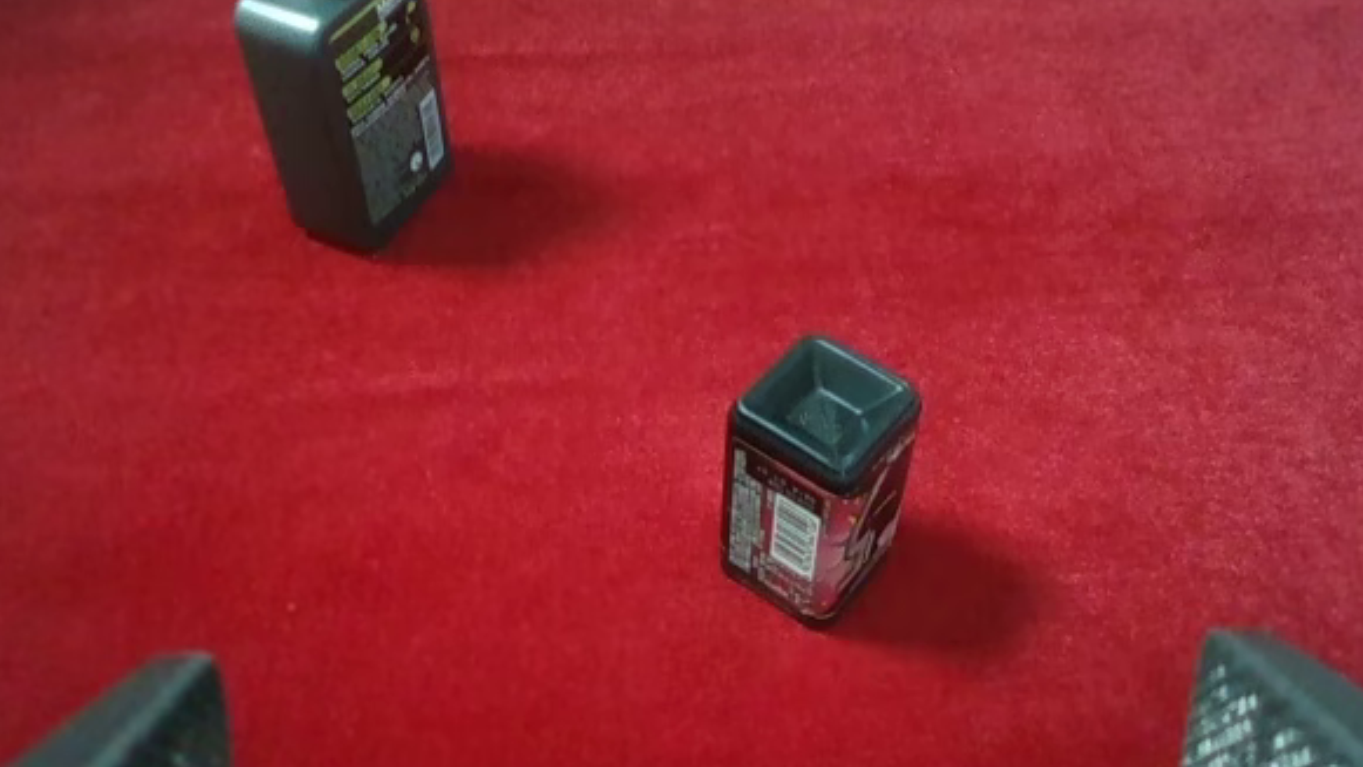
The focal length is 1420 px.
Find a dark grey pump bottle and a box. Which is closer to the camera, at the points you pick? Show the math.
Dark grey pump bottle: pixel (336, 31), depth ≈ 46.6 cm
Box: pixel (826, 425), depth ≈ 39.1 cm
Compare the depths: 39.1 < 46.6
Answer: box
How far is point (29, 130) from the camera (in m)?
0.577
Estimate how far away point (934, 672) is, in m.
0.424
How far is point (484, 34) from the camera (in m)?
0.624
